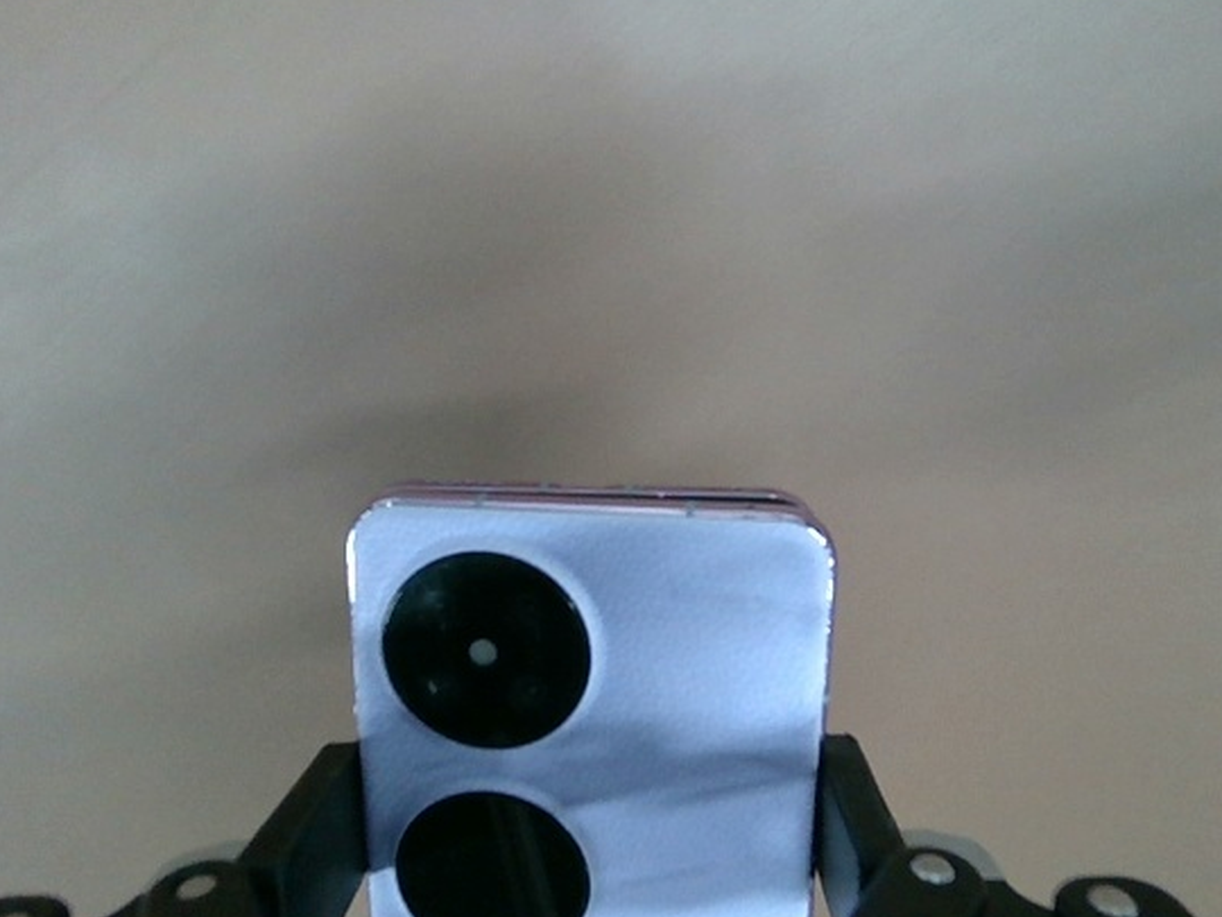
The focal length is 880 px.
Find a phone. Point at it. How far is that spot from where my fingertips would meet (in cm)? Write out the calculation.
Where the fingertips would meet: pixel (590, 764), depth ≈ 16.4 cm
Phone: pixel (594, 662), depth ≈ 12.9 cm
Forward = object depth - fingertip depth = 12.9 - 16.4 = -3.5 cm
Right of the fingertips ≈ 0.3 cm
Down from the fingertips ≈ -2.8 cm
Distance = √(forward² + right² + down²) = √((-3.5)² + 0.3² + (-2.8)²) = 4.5 cm
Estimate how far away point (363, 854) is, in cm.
14.5
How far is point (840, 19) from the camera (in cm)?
24.2
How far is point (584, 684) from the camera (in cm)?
12.9
